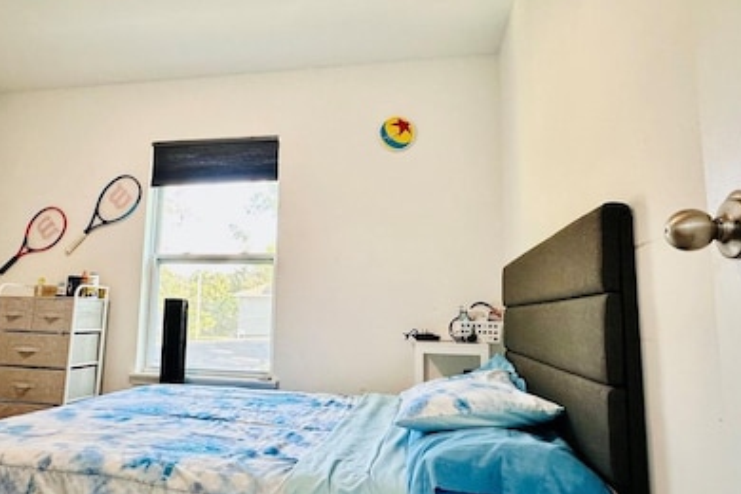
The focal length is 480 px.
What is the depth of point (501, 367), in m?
2.016
